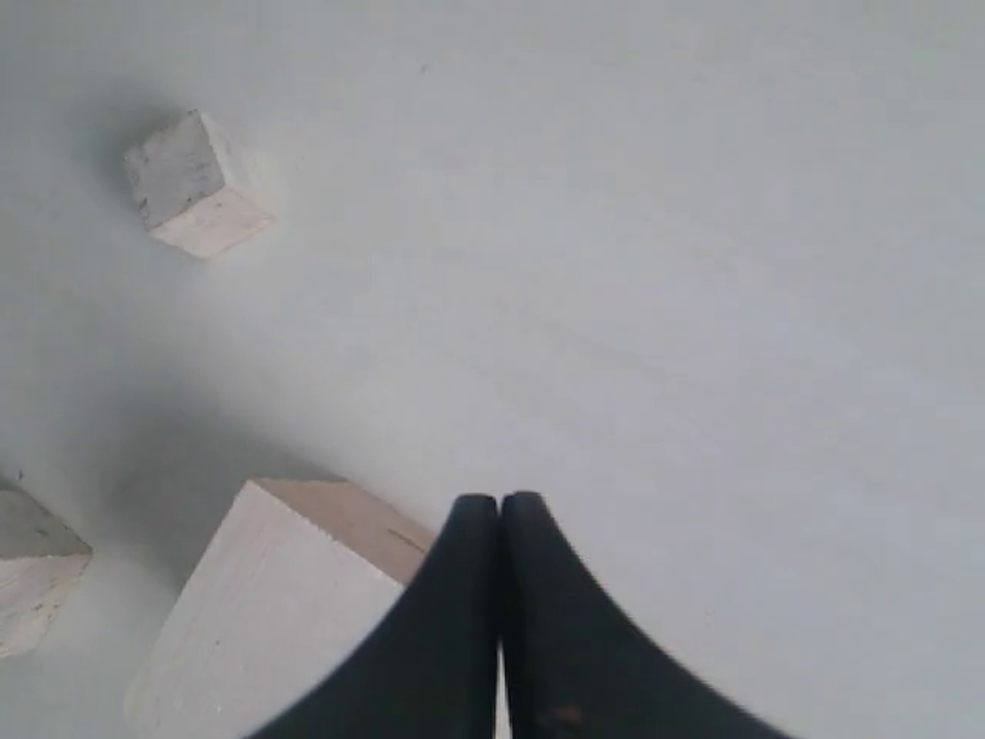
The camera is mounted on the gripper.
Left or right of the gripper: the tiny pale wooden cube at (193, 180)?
left
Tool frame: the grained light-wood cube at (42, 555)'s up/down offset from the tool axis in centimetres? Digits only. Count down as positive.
11.7
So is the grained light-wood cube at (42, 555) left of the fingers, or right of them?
left
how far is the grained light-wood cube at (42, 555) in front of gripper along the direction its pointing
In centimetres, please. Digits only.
16.2
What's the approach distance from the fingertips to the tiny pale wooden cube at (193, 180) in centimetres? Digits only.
21.6
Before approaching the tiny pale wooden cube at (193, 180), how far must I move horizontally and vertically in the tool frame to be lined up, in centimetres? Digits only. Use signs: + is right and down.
-12.0, -2.6
